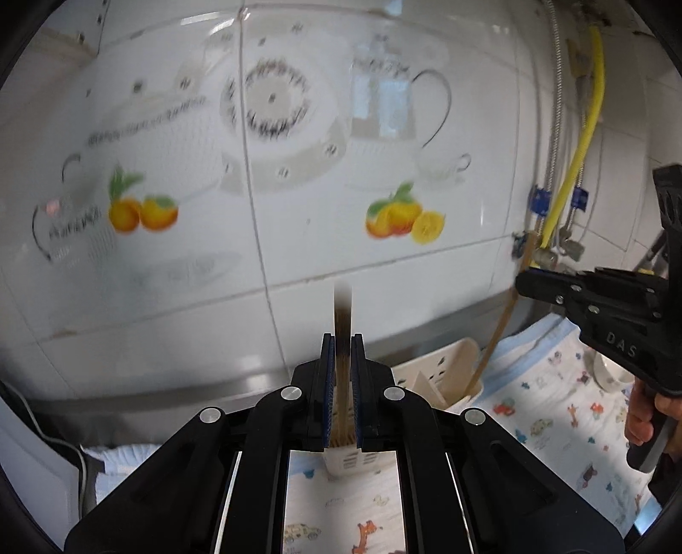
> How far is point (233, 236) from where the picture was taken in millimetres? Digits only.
200
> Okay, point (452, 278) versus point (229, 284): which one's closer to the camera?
point (229, 284)
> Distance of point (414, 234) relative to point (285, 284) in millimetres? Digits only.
142
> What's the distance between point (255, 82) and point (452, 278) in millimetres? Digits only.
315
